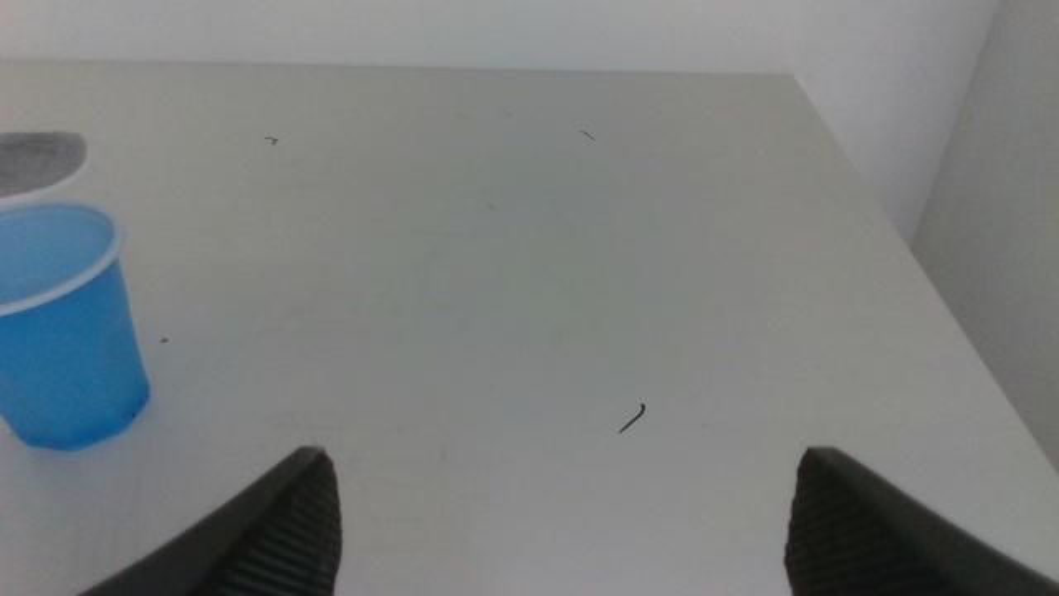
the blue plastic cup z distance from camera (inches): 10.6
